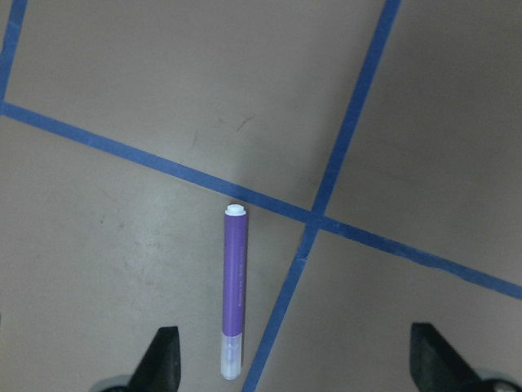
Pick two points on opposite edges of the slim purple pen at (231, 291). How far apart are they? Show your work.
Physical size ≈ 1.6 cm
Edge pixels: (222, 291), (244, 292)
Size in the image = √((244 − 222)² + (292 − 291)²) = 22 px
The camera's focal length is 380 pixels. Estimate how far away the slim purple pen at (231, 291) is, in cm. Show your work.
Depth = focal length × physical size / size in the image = 380 × 1.6 / 22 = 27.6 cm
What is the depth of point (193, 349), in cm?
29.8
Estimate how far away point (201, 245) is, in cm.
28.4
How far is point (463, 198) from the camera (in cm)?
27.5
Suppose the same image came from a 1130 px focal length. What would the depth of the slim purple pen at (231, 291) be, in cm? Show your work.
Depth = focal length × physical size / size in the image = 1130 × 1.6 / 22 = 82.2 cm
